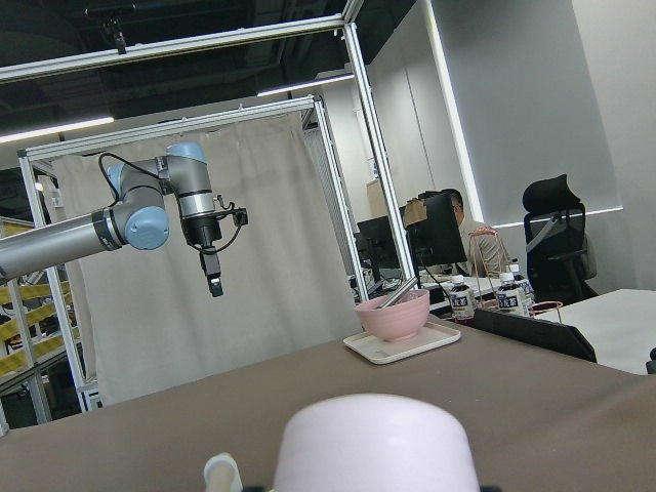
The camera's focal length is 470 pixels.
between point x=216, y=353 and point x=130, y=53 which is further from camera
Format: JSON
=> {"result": "point x=216, y=353"}
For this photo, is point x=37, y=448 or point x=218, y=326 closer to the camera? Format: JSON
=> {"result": "point x=37, y=448"}
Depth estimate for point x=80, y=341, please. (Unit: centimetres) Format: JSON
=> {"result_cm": 200}
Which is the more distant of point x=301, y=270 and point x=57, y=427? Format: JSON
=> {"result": "point x=301, y=270"}
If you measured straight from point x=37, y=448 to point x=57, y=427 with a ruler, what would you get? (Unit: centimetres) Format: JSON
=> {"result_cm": 14}
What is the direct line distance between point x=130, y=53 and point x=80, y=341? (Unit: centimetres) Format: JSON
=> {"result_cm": 128}
